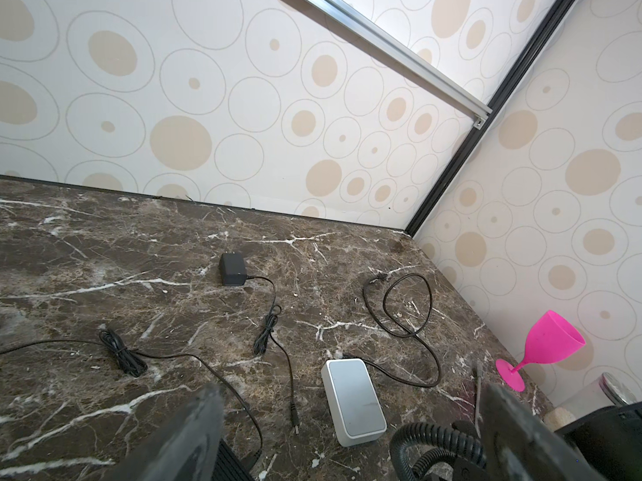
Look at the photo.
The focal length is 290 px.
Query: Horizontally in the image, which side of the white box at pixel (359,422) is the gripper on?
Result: Left.
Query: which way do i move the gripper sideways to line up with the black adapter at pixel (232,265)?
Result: Left.
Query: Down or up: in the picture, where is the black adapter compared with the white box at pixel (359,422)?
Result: Up.
